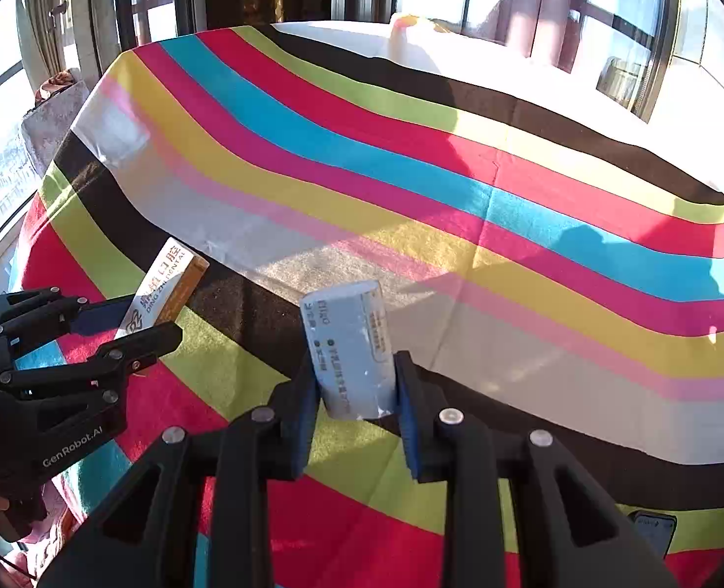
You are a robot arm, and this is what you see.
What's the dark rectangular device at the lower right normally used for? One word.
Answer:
Communication
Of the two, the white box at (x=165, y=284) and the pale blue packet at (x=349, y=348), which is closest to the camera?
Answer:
the pale blue packet
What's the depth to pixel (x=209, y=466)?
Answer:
about 6.5cm
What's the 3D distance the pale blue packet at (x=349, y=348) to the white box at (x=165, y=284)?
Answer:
about 12.0cm
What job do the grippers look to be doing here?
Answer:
They seem to be picking up and handling small packaged items over a striped cloth.
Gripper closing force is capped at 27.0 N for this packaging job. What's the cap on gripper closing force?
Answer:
27.0 N
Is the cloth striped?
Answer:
Yes, in many colours.
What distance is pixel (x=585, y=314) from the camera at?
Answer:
about 20.4cm
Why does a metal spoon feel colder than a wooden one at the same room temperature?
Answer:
Metal conducts heat away from your hand faster than wood does.
